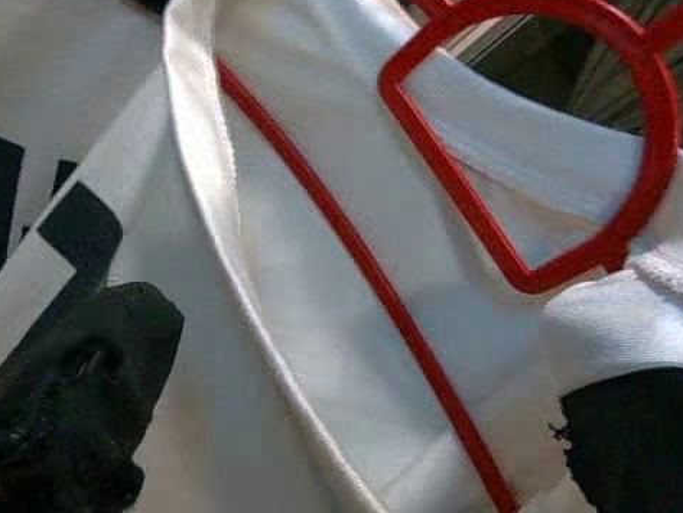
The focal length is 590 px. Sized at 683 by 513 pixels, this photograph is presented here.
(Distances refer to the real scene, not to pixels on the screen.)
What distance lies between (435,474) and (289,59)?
0.131 m

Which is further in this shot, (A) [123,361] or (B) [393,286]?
(B) [393,286]

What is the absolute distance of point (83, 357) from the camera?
7.0 centimetres

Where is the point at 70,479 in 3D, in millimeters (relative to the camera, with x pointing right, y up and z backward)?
(-31, -25, -64)

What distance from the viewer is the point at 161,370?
0.092m

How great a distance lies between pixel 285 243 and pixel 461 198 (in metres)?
0.054

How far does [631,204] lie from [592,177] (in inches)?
0.46

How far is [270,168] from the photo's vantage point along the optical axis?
0.183 m

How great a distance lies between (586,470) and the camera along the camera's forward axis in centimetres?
8.5

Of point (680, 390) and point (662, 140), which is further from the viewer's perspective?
point (662, 140)

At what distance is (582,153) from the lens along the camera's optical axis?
0.492ft

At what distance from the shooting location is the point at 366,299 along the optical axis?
185 millimetres

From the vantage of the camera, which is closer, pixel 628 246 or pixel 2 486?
pixel 2 486

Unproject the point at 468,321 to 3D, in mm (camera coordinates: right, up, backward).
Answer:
(37, -19, -173)

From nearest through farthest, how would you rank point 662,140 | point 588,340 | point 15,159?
point 588,340 < point 662,140 < point 15,159

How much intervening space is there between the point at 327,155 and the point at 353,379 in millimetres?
69

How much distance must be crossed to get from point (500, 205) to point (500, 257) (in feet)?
0.049

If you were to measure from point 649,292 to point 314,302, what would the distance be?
0.103 m

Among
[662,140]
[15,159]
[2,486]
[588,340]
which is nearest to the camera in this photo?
[2,486]

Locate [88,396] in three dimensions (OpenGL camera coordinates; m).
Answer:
(-0.031, -0.017, -0.069)

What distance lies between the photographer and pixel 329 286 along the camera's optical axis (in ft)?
0.592

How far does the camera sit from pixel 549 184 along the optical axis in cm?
15.7

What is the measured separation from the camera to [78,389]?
0.224 ft
